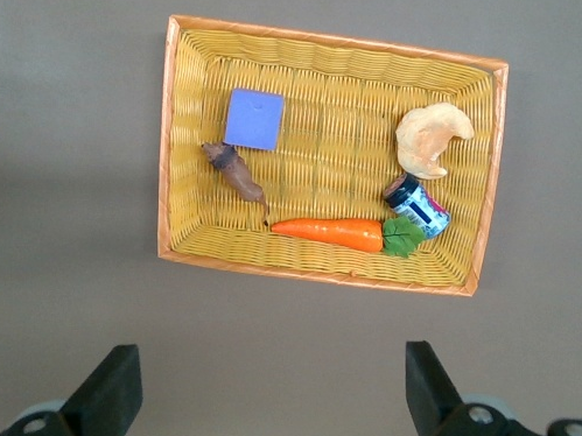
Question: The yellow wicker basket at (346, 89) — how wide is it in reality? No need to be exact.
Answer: Somewhere near 0.39 m.

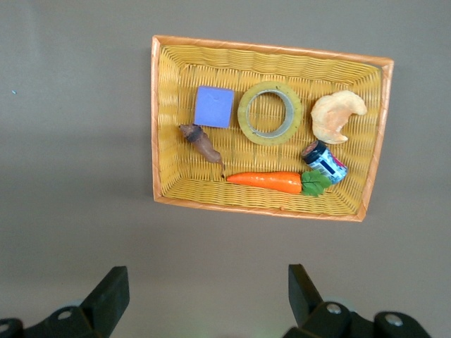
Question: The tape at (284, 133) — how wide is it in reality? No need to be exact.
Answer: Somewhere near 0.11 m.

